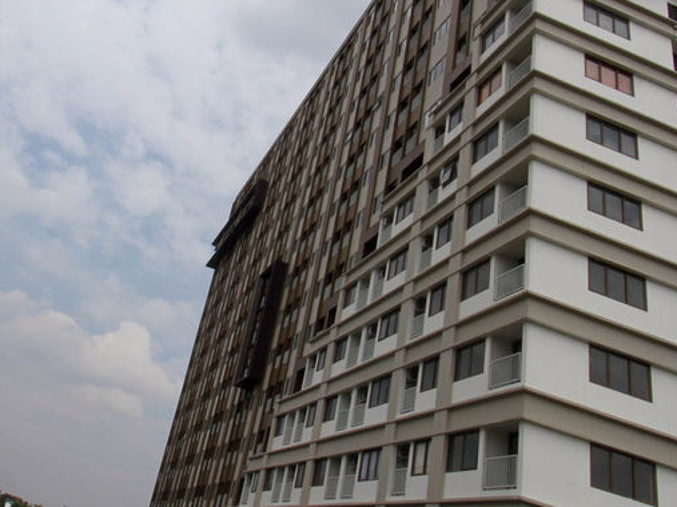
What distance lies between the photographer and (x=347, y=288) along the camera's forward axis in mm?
37849

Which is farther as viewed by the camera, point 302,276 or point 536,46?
point 302,276

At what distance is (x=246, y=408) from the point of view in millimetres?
49624

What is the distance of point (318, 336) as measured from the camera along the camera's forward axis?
131 ft

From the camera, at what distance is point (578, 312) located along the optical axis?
2280 centimetres

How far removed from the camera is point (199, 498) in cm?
5204

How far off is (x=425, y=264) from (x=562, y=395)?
986cm

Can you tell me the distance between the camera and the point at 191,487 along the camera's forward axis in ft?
181

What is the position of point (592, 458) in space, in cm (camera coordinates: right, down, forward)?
(714, 575, 2134)

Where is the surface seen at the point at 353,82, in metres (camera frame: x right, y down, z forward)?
(1.06, -13.11, 51.01)

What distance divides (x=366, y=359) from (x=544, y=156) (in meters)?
12.9

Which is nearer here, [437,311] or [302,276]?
[437,311]

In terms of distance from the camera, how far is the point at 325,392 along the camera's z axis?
35.7m

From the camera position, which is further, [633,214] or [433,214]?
[433,214]

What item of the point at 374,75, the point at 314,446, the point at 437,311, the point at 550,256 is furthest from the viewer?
the point at 374,75

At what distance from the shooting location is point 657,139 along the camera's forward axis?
27.0 m

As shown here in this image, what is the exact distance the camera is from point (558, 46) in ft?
88.7

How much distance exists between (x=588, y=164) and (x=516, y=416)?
962cm

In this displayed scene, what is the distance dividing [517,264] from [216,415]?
37.3m

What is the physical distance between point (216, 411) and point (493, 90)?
37.4 metres

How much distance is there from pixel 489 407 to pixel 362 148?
24.6m

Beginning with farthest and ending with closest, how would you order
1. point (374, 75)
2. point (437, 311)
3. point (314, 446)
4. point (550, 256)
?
point (374, 75) > point (314, 446) > point (437, 311) > point (550, 256)

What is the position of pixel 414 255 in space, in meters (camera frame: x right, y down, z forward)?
(3.27, -0.01, 30.99)
